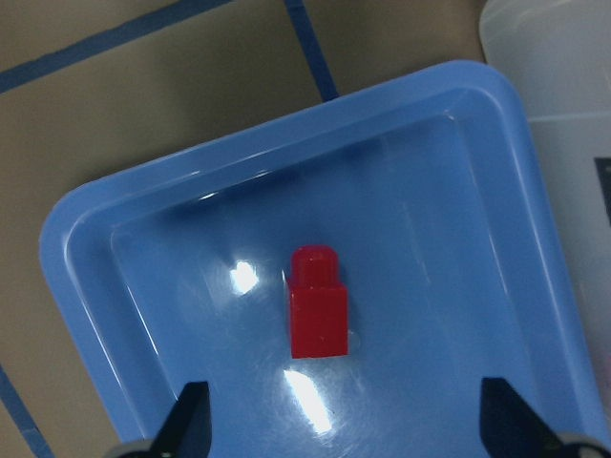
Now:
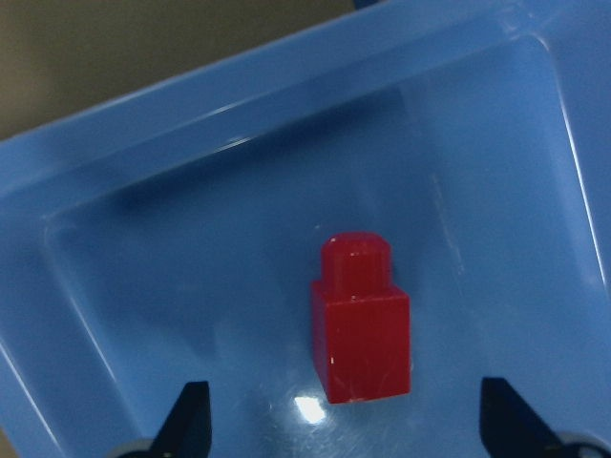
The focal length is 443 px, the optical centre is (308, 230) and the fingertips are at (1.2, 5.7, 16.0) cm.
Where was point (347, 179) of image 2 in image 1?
[312, 208]
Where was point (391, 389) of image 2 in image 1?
[334, 351]
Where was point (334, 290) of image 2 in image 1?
[299, 283]
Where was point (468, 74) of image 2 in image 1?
[400, 140]
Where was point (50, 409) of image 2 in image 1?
[113, 358]
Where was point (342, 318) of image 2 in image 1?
[302, 302]
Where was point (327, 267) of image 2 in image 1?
[295, 268]
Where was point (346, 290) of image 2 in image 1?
[306, 283]
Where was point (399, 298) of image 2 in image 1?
[341, 289]
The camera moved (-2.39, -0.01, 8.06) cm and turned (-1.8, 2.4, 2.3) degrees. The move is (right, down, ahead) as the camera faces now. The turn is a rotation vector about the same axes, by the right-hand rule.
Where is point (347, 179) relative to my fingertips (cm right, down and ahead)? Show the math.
Match in image 1: (312, 208)
Lens distortion: small
Without the rotation = (312, 208) rotated by (1.8, -2.4, -2.3) degrees = (292, 194)
Disparity in x = 292 − 347 = -55 px
Pixels from centre = 292 − 308 = -16 px
Depth = (focal length × move right − pixels from centre × move ahead) / disparity = (443 × (-2.39) − (-16) × 8.06) / (-55) = (-1058.77 − (-128.96)) / (-55) = -929.81 / (-55) = 16.9 cm
Right of the camera = (x − centre x) × depth / focal length = (347 − 308) × 16.9 / 443 = 1.5 cm
Down from the camera = (y − centre y) × depth / focal length = (179 − 230) × 16.9 / 443 = -1.9 cm
Offset = (right, down, depth) − fingertips = (1.5, -1.9, 16.9) − (1.2, 5.7, 16.0) = (0.3, -7.6, 0.9) cm
Would closing now pinch that exact spot? no
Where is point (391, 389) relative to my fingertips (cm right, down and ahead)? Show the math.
Match in image 1: (334, 351)
Lens distortion: small
Without the rotation = (334, 351) rotated by (1.8, -2.4, -2.3) degrees = (320, 335)
Disparity in x = 320 − 391 = -71 px
Pixels from centre = 320 − 308 = 12 px
Depth = (focal length × move right − pixels from centre × move ahead) / disparity = (443 × (-2.39) − 12 × 8.06) / (-71) = (-1058.77 − 96.72) / (-71) = -1155.49 / (-71) = 16.3 cm
Right of the camera = (x − centre x) × depth / focal length = (391 − 308) × 16.3 / 443 = 3.1 cm
Down from the camera = (y − centre y) × depth / focal length = (389 − 230) × 16.3 / 443 = 5.9 cm
Offset = (right, down, depth) − fingertips = (3.1, 5.9, 16.3) − (1.2, 5.7, 16.0) = (1.9, 0.2, 0.3) cm
Would closing now pinch that exact spot? yes
